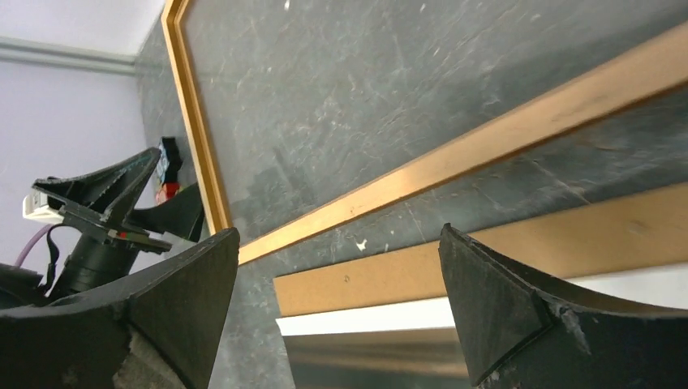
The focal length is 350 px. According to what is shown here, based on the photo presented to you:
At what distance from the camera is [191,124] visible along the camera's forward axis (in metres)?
0.418

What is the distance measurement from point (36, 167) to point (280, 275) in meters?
0.534

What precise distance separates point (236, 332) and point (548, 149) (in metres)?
0.393

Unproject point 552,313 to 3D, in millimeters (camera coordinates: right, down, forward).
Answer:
(42, 23, 69)

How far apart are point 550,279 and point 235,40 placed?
13.95 inches

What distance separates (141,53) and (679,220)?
71.0 cm

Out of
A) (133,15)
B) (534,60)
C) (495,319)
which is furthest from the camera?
(133,15)

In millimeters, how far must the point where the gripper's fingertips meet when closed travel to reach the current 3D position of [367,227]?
96

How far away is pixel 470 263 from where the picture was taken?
112 mm

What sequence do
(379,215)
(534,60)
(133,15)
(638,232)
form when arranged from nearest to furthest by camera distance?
(638,232), (534,60), (379,215), (133,15)

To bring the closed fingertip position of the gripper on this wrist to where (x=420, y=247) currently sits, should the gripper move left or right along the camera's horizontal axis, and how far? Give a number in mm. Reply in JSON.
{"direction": "right", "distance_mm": 48}

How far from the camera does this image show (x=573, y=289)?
0.081 metres

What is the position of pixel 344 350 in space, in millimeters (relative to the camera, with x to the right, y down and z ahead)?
(2, 120, 270)

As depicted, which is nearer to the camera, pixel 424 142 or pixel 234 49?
pixel 424 142

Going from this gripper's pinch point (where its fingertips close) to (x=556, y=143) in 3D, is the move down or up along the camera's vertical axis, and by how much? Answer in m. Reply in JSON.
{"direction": "up", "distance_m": 0.040}

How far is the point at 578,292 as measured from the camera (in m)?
0.079

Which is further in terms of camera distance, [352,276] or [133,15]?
[133,15]

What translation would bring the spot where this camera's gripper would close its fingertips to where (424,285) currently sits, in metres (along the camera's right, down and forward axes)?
(0.051, 0.037, 0.060)

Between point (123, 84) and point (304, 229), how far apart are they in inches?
24.55

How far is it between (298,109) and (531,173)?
18.6 cm

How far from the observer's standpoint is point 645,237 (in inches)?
5.20

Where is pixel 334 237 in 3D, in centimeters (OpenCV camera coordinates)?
(-0.6, 3.2, 27.0)

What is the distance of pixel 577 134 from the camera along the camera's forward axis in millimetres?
147

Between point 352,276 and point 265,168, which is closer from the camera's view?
point 352,276

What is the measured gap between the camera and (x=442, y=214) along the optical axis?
199 mm

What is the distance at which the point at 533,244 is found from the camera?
0.532ft

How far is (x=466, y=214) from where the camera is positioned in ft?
0.617
